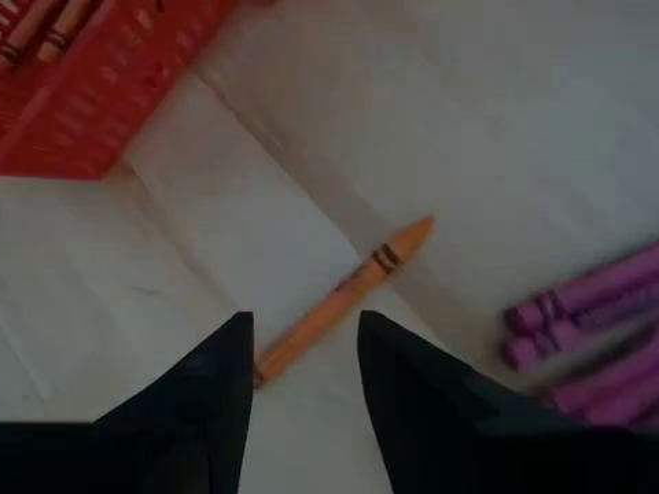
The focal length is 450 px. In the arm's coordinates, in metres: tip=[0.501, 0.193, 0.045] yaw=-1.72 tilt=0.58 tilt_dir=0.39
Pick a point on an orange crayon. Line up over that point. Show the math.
Orange crayon: pixel (396, 251)
Spot straight below the gripper: (343, 319)
Offset right in the picture ≈ 0.019 m
Offset up in the picture ≈ 0.023 m
Picture right, in the arm's axes = (cos(yaw), sin(yaw)) = (cos(-1.72), sin(-1.72)) = (-0.149, -0.989)
Picture up, in the arm's axes = (-sin(yaw), cos(yaw)) = (0.989, -0.149)
Move = offset right * picture right + offset up * picture up = 0.019 * (-0.149, -0.989) + 0.023 * (0.989, -0.149) = (0.020, -0.022) m
Target = tip + move = (0.501, 0.193) + (0.020, -0.022) = (0.521, 0.171) m
Distance to move = sqrt(0.020^2 + (-0.022)^2) = 0.030 m
Lined up to begin with (within 0.02 m)? 0.030 >= 0.02, so no
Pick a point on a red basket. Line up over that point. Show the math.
Red basket: pixel (41, 121)
Spot straight below the gripper: (343, 319)
Offset right in the picture ≈ -0.086 m
Offset up in the picture ≈ 0.063 m
Picture right, in the arm's axes = (cos(yaw), sin(yaw)) = (cos(-1.72), sin(-1.72)) = (-0.149, -0.989)
Picture up, in the arm's axes = (-sin(yaw), cos(yaw)) = (0.989, -0.149)
Move = offset right * picture right + offset up * picture up = -0.086 * (-0.149, -0.989) + 0.063 * (0.989, -0.149) = (0.075, 0.076) m
Target = tip + move = (0.501, 0.193) + (0.075, 0.076) = (0.576, 0.269) m
Distance to move = sqrt(0.075^2 + 0.076^2) = 0.107 m
Lined up to begin with (within 0.02 m)? 0.107 >= 0.02, so no
